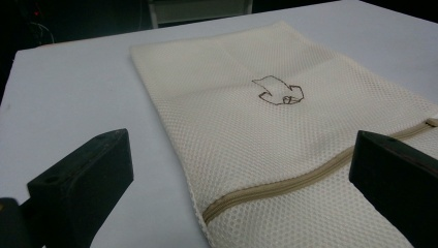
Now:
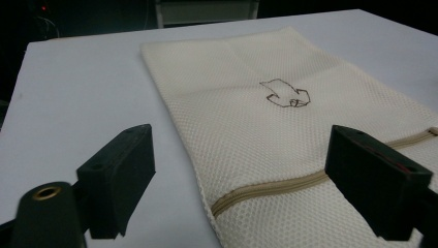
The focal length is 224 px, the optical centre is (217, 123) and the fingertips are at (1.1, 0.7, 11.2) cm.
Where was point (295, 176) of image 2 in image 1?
[288, 177]
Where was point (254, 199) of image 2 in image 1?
[245, 204]
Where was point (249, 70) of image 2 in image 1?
[241, 68]
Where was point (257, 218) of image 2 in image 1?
[249, 223]
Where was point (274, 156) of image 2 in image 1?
[266, 157]
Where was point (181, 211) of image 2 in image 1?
[171, 219]
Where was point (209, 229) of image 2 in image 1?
[201, 237]
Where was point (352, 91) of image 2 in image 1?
[347, 84]
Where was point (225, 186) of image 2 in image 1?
[216, 191]
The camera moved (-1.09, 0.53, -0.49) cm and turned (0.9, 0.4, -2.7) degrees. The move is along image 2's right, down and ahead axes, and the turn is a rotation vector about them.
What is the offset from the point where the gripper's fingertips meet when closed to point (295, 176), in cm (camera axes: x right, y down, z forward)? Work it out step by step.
In image 1: (288, 177)
Lens distortion: small
With the camera's turn undone = (288, 177) rotated by (-0.9, -0.4, 2.7) degrees = (284, 184)
Disparity in x = 284 - 295 = -11 px
Pixels from centre = 284 - 217 = 67 px
Depth = (focal length × move right - pixels from centre × move ahead) / disparity = (224 × (-1.09) - 67 × (-0.49)) / (-11) = (-244.16 - (-32.83)) / (-11) = -211.33 / (-11) = 19.2 cm
Right of the camera = (x - centre x) × depth / focal length = (295 - 217) × 19.2 / 224 = 6.7 cm
Down from the camera = (y - centre y) × depth / focal length = (176 - 123) × 19.2 / 224 = 4.5 cm
From the fingertips = (right, down, depth) - fingertips = (6.7, 4.5, 19.2) - (1.1, 0.7, 11.2) = (5.6, 3.8, 8.0) cm
Between the fingers? no
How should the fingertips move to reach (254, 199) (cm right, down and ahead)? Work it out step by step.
In image 1: (245, 204)
Lens distortion: small
With the camera's turn undone = (245, 204) rotated by (-0.9, -0.4, 2.7) degrees = (240, 209)
Disparity in x = 240 - 254 = -14 px
Pixels from centre = 240 - 217 = 23 px
Depth = (focal length × move right - pixels from centre × move ahead) / disparity = (224 × (-1.09) - 23 × (-0.49)) / (-14) = (-244.16 - (-11.27)) / (-14) = -232.89 / (-14) = 16.6 cm
Right of the camera = (x - centre x) × depth / focal length = (254 - 217) × 16.6 / 224 = 2.7 cm
Down from the camera = (y - centre y) × depth / focal length = (199 - 123) × 16.6 / 224 = 5.6 cm
From the fingertips = (right, down, depth) - fingertips = (2.7, 5.6, 16.6) - (1.1, 0.7, 11.2) = (1.6, 4.9, 5.4) cm
Between the fingers? no
